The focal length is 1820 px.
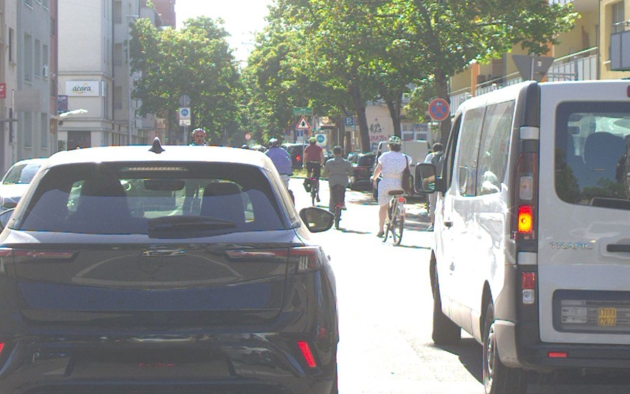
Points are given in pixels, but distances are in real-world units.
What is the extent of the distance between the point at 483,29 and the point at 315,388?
142 ft

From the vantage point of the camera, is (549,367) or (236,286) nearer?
(236,286)

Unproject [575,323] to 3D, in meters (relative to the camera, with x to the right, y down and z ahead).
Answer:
(1.41, 0.68, 9.92)

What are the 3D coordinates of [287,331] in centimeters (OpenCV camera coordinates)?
(-13, 61, 832)

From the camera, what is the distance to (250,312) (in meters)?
8.14

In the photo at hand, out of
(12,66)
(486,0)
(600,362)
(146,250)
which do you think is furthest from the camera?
(12,66)

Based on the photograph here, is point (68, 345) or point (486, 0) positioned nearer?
point (68, 345)

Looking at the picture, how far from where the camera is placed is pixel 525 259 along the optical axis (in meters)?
10.3

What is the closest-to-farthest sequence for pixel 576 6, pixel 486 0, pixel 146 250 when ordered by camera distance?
1. pixel 146 250
2. pixel 486 0
3. pixel 576 6

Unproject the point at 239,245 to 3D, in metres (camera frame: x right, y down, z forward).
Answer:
(-0.34, 0.22, 8.21)

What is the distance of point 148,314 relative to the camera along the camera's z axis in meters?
8.11

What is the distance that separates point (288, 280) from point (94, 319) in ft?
2.92

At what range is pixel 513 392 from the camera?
1054cm

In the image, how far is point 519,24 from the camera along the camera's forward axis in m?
54.0

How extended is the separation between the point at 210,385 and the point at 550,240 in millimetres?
2794

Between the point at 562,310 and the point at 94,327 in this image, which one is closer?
the point at 94,327

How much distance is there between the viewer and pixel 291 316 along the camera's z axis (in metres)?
8.26

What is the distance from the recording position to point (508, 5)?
154 ft

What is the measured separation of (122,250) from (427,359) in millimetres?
5804

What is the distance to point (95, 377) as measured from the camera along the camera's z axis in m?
8.14

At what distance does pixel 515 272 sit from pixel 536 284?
1.90 ft

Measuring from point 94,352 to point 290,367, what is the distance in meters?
0.88

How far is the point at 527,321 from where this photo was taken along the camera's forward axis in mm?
10249
